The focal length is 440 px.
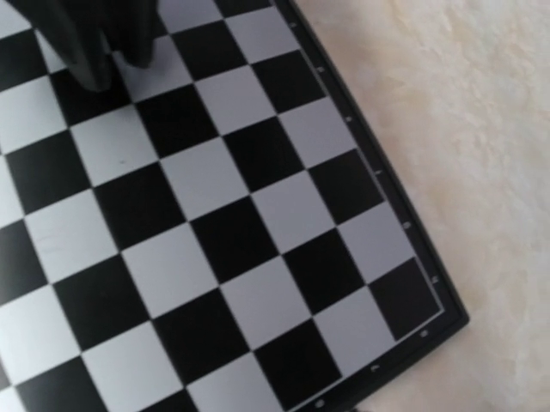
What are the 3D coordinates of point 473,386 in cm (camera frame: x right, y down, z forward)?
(11.4, 10.1, 22.3)

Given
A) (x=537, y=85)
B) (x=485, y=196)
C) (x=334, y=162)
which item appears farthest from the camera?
(x=537, y=85)

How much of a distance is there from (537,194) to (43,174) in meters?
0.30

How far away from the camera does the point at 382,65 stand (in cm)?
26.5

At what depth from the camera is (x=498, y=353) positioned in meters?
0.23

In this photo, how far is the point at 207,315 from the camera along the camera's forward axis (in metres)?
0.18

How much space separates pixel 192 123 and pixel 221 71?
0.03 m

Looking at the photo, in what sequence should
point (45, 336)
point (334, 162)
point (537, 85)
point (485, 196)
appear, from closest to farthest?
point (45, 336), point (334, 162), point (485, 196), point (537, 85)

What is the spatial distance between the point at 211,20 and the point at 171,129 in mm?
69

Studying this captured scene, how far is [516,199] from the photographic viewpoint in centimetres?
26.5

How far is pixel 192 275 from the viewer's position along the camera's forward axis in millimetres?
186

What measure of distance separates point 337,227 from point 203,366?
8.9cm

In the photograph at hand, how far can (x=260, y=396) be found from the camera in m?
0.18

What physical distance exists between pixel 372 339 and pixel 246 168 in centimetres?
10.0

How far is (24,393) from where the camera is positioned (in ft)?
0.51

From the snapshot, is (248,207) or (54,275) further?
(248,207)

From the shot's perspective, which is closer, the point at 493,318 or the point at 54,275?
the point at 54,275

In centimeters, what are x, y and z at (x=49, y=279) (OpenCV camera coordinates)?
(-9.3, 3.1, 17.0)

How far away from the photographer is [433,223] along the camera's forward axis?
0.24m

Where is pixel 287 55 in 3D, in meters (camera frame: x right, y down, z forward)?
(0.009, -0.081, 0.229)

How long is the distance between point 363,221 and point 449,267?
0.07m

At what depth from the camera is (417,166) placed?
25.1cm

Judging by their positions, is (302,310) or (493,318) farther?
(493,318)
